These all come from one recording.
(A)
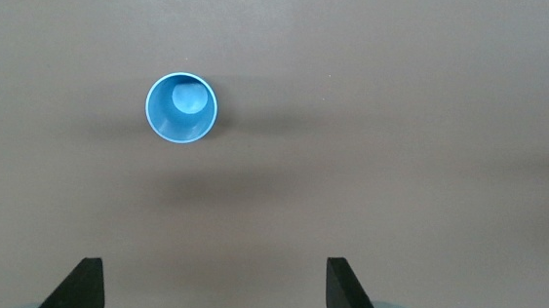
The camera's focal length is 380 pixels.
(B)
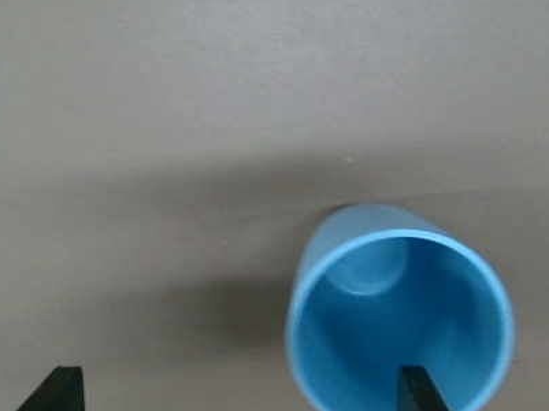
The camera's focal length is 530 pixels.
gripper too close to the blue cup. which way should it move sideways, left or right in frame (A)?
Right
